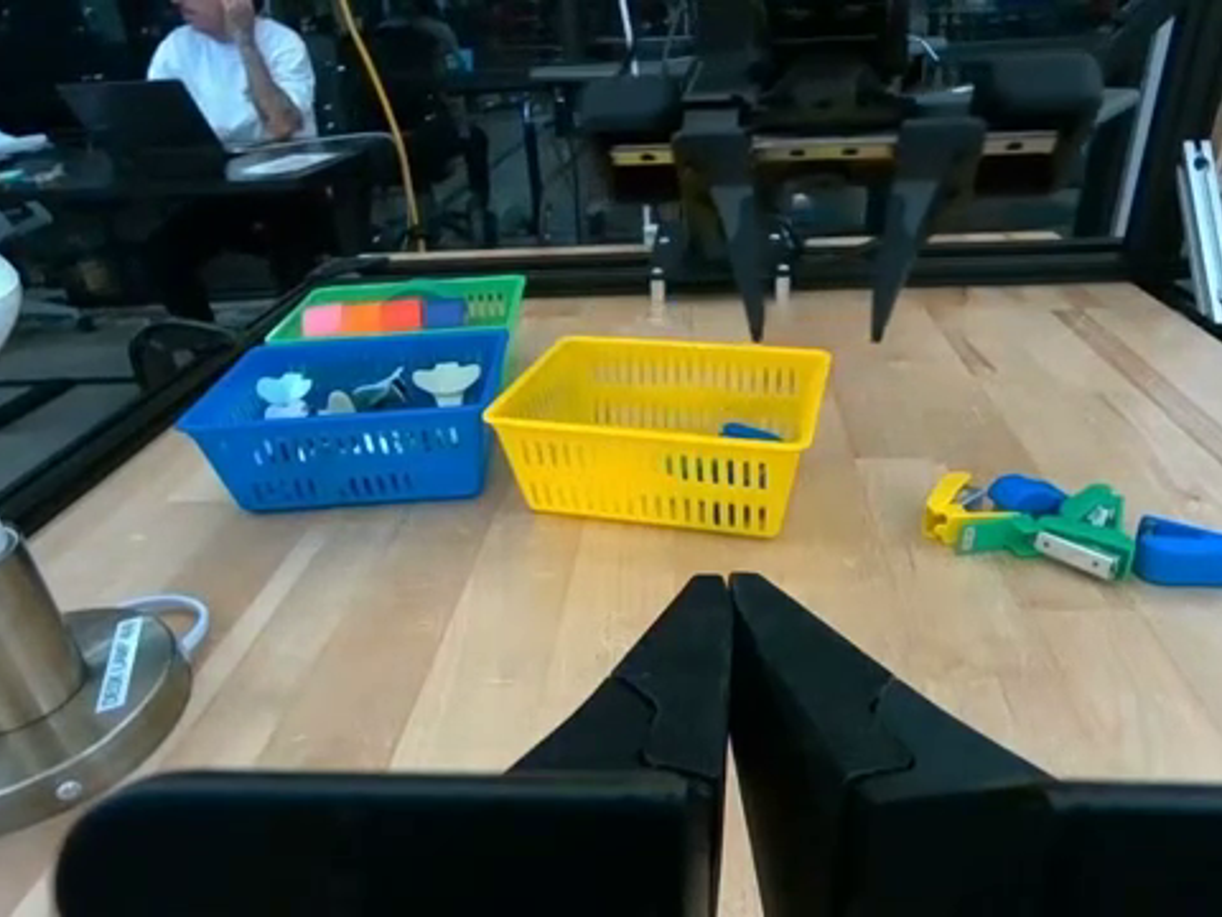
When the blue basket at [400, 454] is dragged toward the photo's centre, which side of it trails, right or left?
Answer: left
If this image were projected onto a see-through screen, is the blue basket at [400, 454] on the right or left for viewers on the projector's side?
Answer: left
